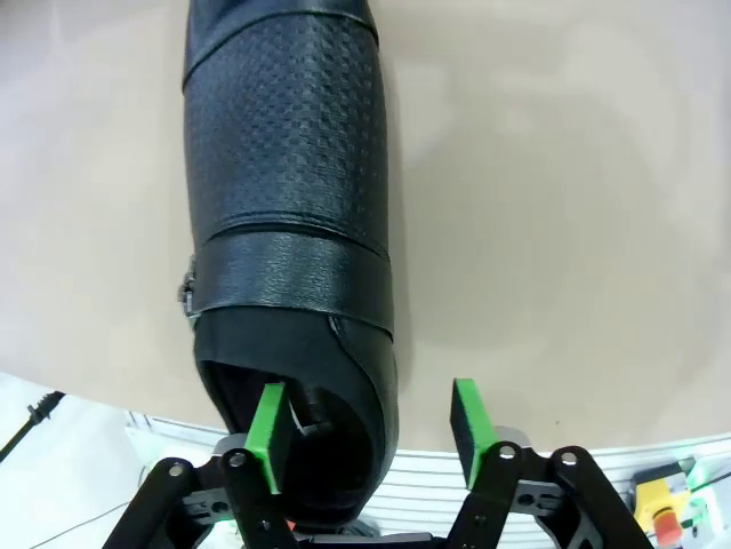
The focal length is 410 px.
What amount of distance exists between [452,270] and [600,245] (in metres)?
0.07

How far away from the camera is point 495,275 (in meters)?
0.20

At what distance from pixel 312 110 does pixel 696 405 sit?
11.58 inches

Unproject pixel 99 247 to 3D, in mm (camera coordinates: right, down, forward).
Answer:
(-172, -22, 228)

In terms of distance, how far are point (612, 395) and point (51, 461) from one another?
0.83m

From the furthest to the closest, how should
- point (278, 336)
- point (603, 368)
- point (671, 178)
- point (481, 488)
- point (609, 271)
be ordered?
point (603, 368), point (609, 271), point (671, 178), point (278, 336), point (481, 488)

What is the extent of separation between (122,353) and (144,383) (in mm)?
29

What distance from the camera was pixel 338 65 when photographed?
128mm

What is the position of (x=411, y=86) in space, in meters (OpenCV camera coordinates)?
(0.019, -0.083, 0.161)

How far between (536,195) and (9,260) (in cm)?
38.4

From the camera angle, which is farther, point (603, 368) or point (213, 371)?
point (603, 368)

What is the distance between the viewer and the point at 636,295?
0.19m

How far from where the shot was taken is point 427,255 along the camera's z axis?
197 mm

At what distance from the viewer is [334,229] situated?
0.12m

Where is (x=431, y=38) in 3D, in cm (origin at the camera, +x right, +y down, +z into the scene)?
(2.7, -10.1, 15.0)

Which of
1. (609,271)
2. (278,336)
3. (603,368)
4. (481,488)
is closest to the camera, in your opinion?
(481,488)

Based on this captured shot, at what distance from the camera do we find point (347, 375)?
11.3cm

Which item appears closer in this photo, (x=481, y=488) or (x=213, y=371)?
(x=481, y=488)

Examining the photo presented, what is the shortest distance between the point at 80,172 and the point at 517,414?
308 mm

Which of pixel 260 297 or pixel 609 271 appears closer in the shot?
pixel 260 297

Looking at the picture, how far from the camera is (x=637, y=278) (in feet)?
0.60

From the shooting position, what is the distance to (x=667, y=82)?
0.14 meters

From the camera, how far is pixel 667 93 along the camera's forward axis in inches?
5.45
